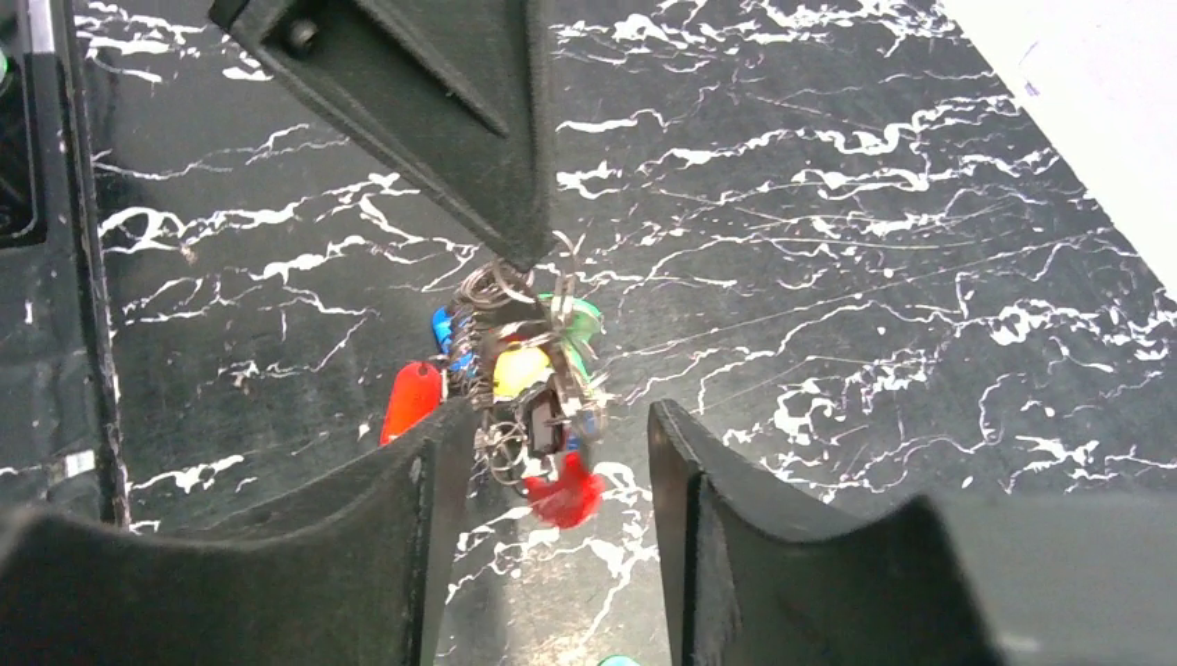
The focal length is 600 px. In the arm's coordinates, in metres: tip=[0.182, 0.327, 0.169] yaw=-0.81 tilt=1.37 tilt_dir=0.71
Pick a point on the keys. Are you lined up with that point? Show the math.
Keys: at (528, 382)
Spot straight below the gripper: (550, 424)
Gap right in the image ≈ -0.006 m
Gap up in the image ≈ 0.011 m
Image right, in the arm's axes = (cos(yaw), sin(yaw)) = (cos(-0.81), sin(-0.81)) = (0.689, -0.724)
Image up, in the arm's axes = (-sin(yaw), cos(yaw)) = (0.724, 0.689)
Move = gap right × image right + gap up × image up = -0.006 × (0.689, -0.724) + 0.011 × (0.724, 0.689) = (0.004, 0.012) m
Target = tip + move = (0.182, 0.327) + (0.004, 0.012) = (0.186, 0.339) m
Distance to move = √(0.004² + 0.012²) = 0.013 m
Lined up (within 0.02 m)? 0.013 < 0.02, so yes
